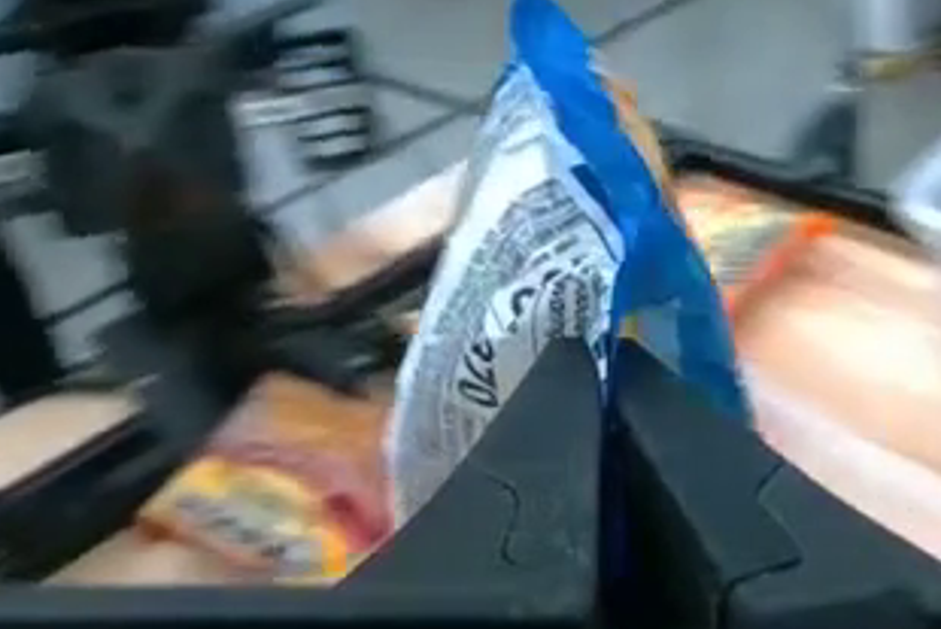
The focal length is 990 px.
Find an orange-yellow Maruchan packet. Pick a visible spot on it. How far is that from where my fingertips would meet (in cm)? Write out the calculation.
Where the fingertips would meet: at (604, 377), depth ≈ 10.9 cm
Orange-yellow Maruchan packet: at (277, 502), depth ≈ 49.4 cm
Ahead = object depth - fingertip depth = 49.4 - 10.9 = 38.5 cm
Right of the fingertips ≈ -12.6 cm
Down from the fingertips ≈ 12.9 cm
Total distance = √(ahead² + right² + down²) = √(38.5² + (-12.6)² + 12.9²) = 42.5 cm
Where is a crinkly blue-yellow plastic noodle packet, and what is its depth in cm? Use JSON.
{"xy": [572, 262], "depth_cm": 11.7}
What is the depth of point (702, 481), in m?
0.072
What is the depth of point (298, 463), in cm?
51.1
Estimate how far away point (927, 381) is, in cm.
52.2
